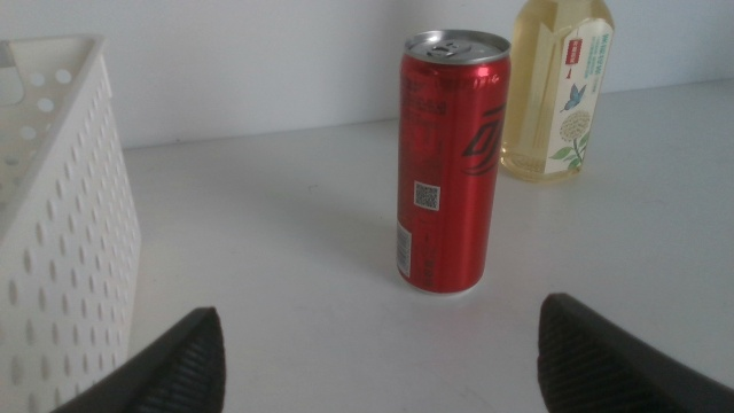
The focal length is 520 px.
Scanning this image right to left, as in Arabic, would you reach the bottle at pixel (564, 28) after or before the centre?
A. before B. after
A

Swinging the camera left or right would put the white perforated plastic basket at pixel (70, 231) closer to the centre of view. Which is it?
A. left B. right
A

